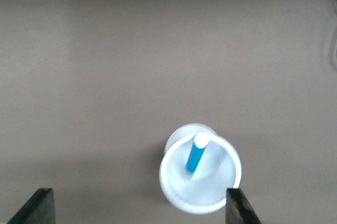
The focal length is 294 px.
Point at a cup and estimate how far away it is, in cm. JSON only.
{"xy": [200, 179], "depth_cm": 40.9}
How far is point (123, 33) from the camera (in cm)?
41.7
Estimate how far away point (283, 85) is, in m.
0.418
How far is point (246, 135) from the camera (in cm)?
42.0
